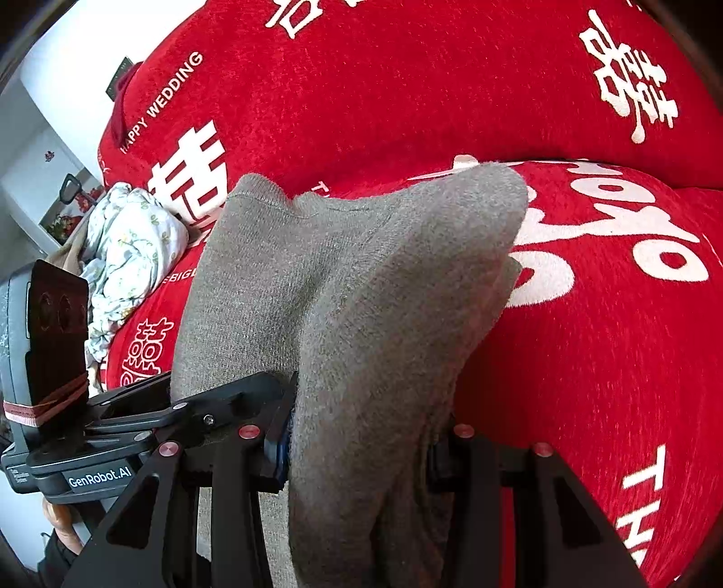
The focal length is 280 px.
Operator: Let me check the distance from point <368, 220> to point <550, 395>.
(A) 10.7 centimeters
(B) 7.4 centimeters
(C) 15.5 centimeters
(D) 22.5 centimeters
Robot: C
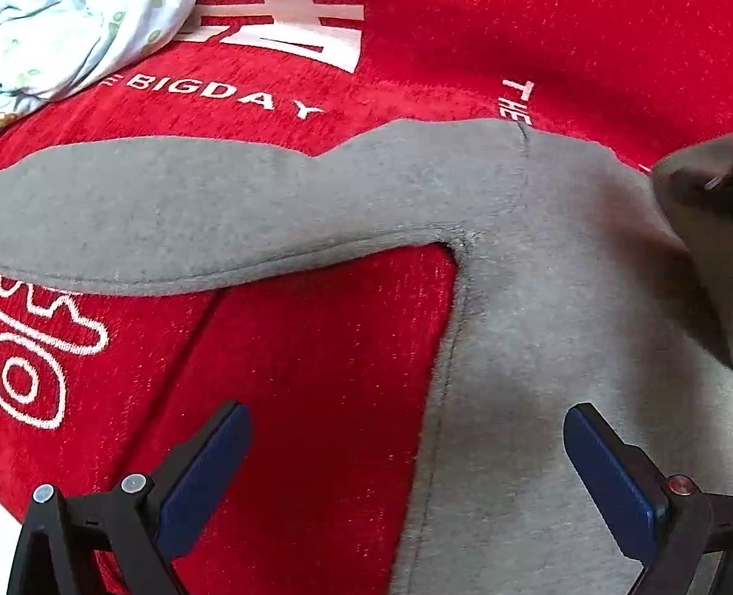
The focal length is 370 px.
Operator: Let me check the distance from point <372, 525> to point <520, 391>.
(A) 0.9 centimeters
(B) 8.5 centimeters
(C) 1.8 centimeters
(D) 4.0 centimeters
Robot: B
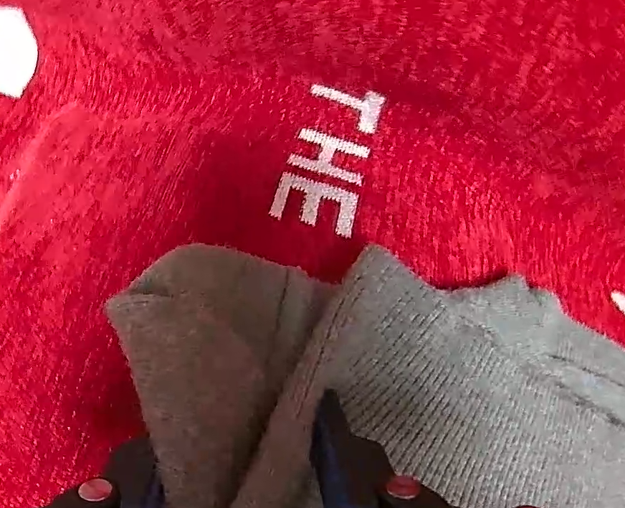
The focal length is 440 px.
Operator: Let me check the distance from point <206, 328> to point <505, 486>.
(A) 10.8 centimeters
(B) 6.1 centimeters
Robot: A
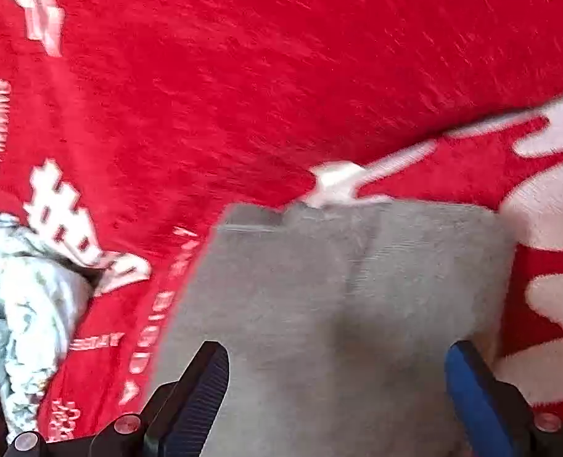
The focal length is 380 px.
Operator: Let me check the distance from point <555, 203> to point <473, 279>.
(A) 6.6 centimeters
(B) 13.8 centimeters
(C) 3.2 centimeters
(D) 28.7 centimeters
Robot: A
